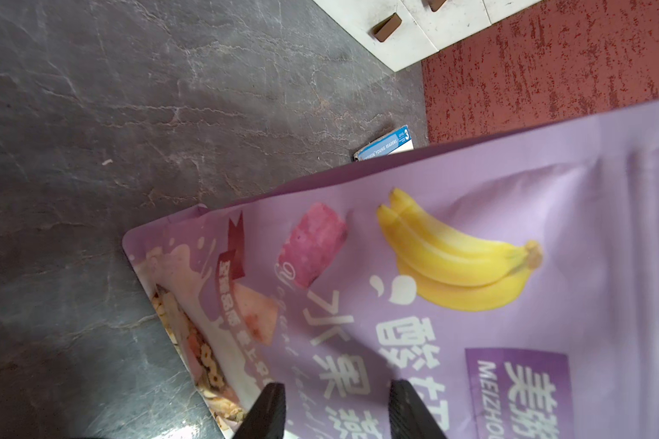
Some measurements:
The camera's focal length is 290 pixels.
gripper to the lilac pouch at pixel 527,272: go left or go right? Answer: Pretty sure it's right.
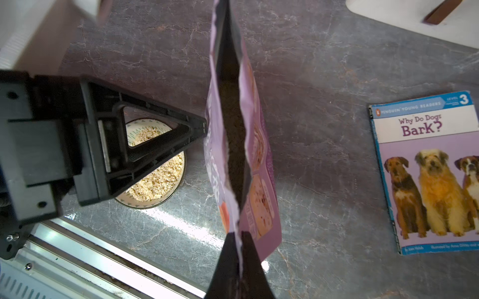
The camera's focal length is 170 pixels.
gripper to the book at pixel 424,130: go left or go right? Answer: Pretty sure it's right.
